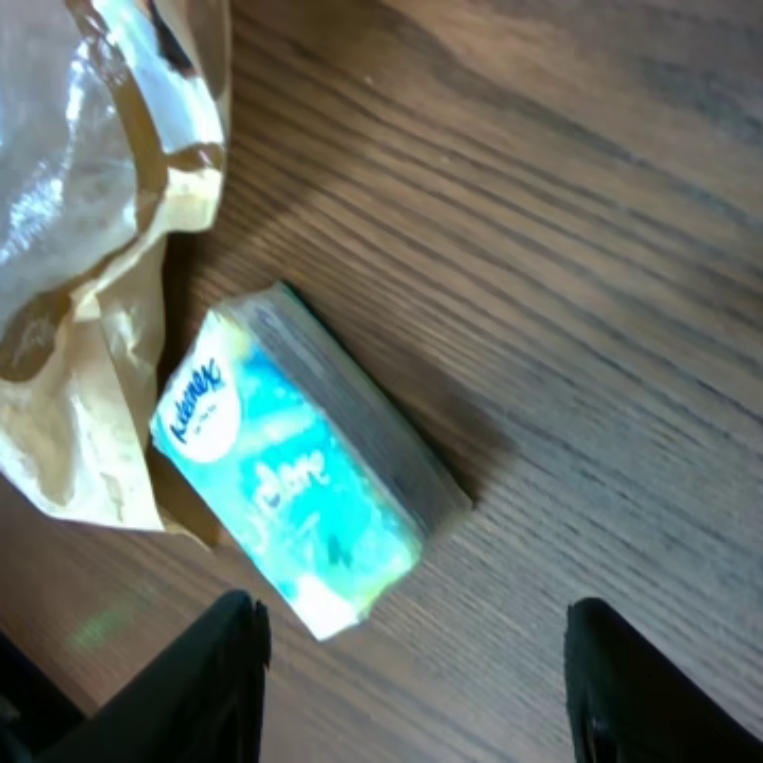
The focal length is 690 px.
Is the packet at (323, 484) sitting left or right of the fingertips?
Left.
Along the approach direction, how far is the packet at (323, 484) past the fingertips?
5.8cm.
